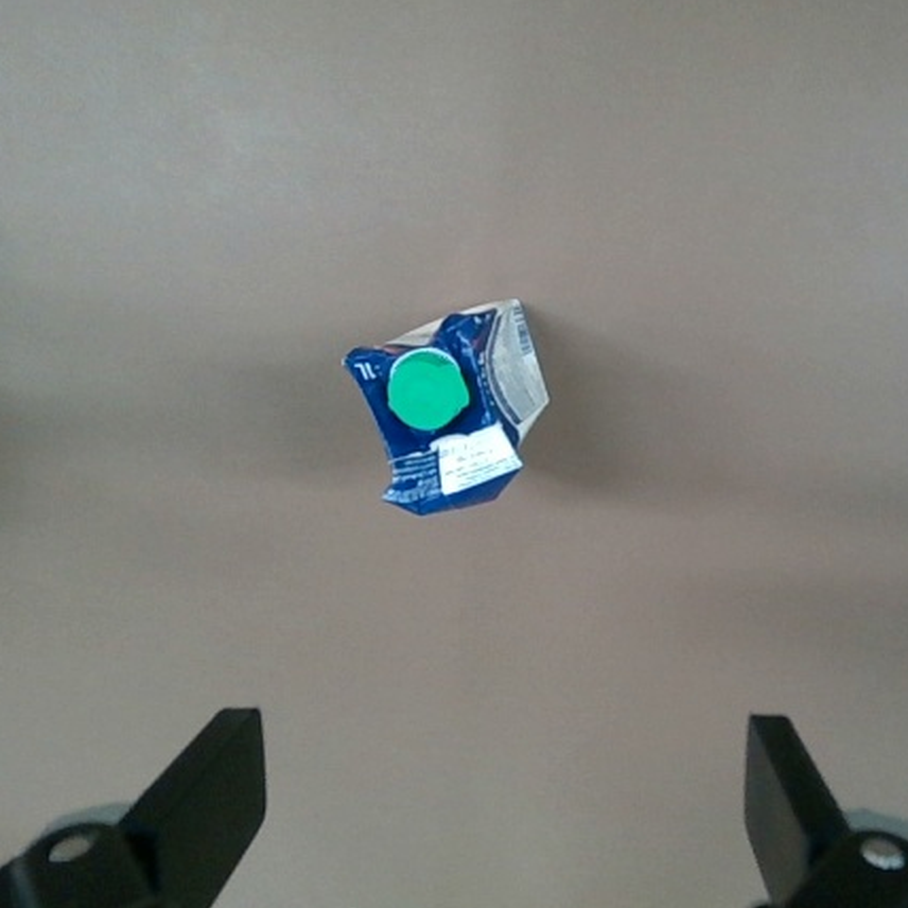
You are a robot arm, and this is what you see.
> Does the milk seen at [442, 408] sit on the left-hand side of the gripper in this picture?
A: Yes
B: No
A
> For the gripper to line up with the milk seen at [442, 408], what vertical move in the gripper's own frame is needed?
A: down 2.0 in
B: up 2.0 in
B
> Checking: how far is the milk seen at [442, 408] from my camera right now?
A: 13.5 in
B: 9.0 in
A
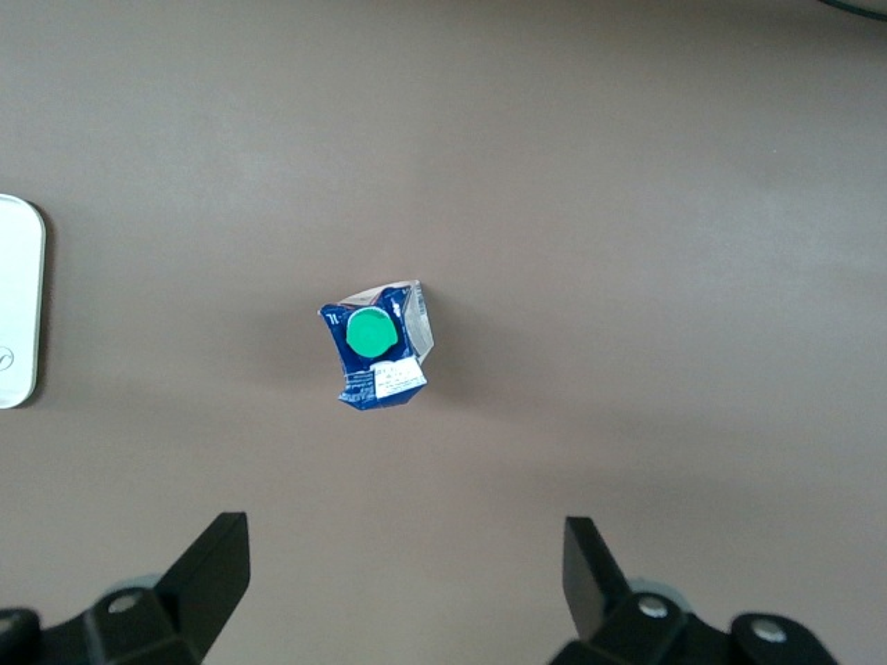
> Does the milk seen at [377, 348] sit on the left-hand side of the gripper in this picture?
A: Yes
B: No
A
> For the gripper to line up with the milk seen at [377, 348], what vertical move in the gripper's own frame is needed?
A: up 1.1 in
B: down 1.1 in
A
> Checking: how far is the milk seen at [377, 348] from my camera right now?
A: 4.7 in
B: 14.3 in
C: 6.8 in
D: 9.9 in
B
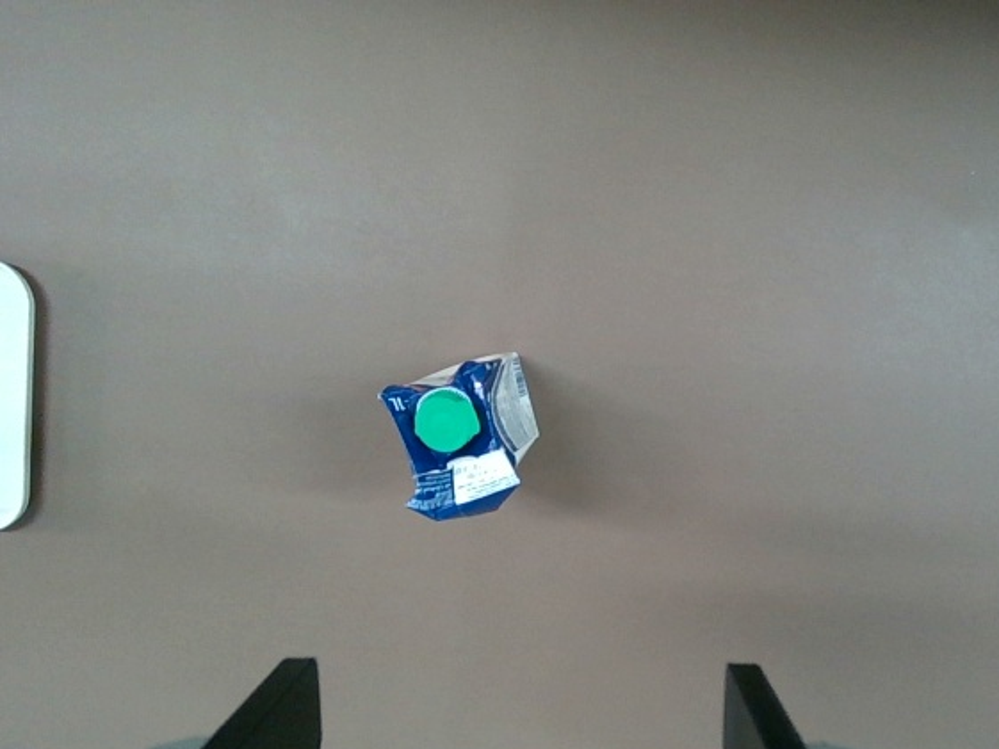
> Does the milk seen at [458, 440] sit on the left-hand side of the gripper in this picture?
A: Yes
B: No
A
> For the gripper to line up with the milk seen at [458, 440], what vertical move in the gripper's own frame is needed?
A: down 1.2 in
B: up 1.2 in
B
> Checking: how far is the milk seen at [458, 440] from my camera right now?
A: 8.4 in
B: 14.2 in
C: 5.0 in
B
